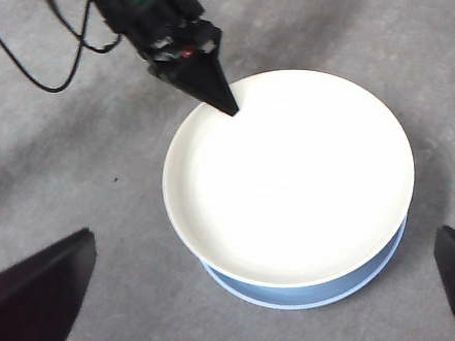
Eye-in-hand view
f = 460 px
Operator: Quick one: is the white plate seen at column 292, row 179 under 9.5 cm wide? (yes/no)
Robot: no
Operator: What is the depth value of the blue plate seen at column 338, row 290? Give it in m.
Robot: 0.356 m from the camera.
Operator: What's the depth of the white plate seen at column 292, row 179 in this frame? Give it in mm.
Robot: Its depth is about 393 mm.
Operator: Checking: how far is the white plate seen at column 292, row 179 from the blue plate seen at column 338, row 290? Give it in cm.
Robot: About 9.4 cm, straight-line.
